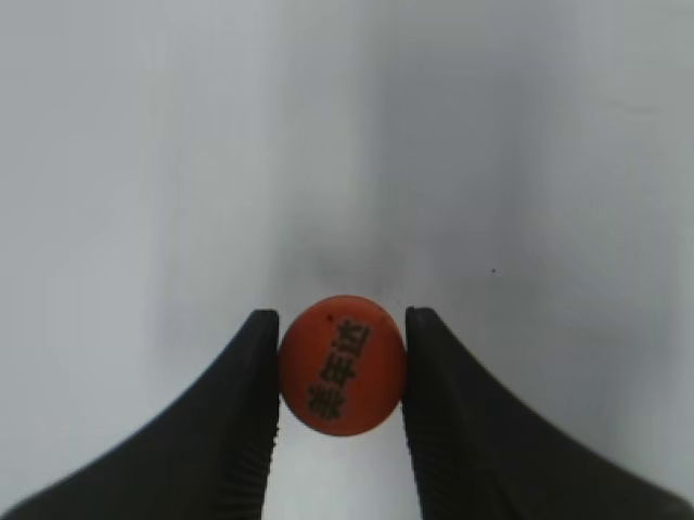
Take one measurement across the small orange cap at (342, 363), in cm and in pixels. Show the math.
Actual size ≈ 2.9 cm
Endpoints: (342, 295), (342, 436)
Size in pixels = 436 - 295 = 141 px
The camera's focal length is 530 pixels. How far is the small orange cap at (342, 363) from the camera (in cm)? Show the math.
Depth = focal length × actual size / size in pixels = 530 × 2.9 / 141 = 10.9 cm
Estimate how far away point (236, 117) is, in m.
0.152
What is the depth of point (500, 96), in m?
0.146
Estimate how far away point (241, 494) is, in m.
0.077
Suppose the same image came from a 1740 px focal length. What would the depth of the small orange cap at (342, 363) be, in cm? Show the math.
Depth = focal length × actual size / size in pixels = 1740 × 2.9 / 141 = 35.8 cm
